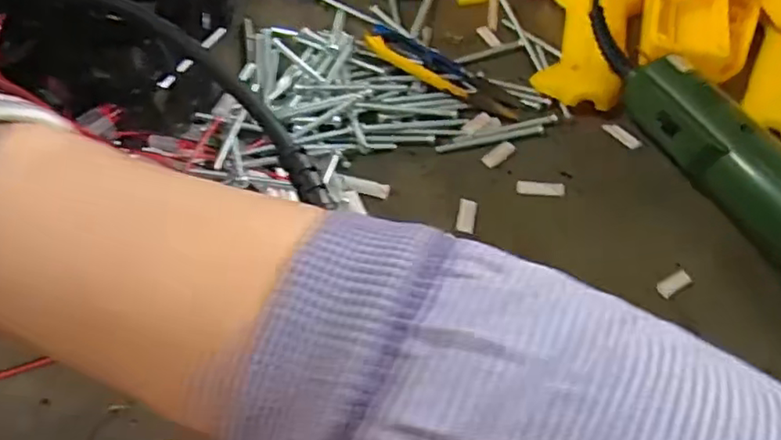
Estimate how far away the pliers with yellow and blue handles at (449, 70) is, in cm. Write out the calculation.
Edge pixels: (369, 33), (520, 116)
Actual size ~ 9.9 cm
Size in pixels = sqrt((520 - 369)**2 + (116 - 33)**2) = 172 px
Focal length ~ 600 px
Depth = focal length * actual size / size in pixels = 600 * 9.9 / 172 = 34.5 cm
